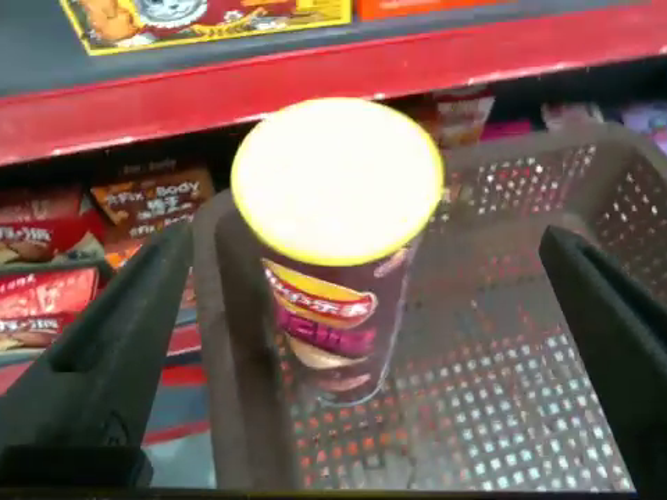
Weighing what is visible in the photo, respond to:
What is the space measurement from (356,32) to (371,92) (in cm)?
4.5

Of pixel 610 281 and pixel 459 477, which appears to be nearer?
pixel 610 281

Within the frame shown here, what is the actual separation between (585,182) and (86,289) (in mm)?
523

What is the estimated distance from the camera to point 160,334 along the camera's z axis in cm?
10.0

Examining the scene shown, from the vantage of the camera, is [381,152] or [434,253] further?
[434,253]

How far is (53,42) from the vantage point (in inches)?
11.96

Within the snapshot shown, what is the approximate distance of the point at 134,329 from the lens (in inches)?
3.42

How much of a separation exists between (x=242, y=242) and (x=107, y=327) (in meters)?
0.253

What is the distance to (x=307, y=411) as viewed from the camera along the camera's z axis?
0.329m

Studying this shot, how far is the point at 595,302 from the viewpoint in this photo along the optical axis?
0.097 meters

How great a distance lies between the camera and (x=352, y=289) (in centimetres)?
17.9

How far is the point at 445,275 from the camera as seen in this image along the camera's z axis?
0.386 meters

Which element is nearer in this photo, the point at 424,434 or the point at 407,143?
the point at 407,143

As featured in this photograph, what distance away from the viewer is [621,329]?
0.289 feet

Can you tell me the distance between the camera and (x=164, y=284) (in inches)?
4.03

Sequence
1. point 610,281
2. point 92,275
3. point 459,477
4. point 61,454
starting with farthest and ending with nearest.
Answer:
point 92,275, point 459,477, point 610,281, point 61,454

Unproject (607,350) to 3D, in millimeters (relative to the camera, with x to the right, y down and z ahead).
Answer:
(56, 21, 93)

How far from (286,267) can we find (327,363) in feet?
0.345

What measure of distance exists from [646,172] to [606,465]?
0.219 m

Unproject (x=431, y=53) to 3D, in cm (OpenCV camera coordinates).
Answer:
(7.3, -14.6, 33.8)

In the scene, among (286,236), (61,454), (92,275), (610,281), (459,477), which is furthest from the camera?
(92,275)

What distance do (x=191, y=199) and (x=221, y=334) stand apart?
322 millimetres

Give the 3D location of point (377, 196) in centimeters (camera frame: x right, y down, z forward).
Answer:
(1.6, -2.0, 17.1)
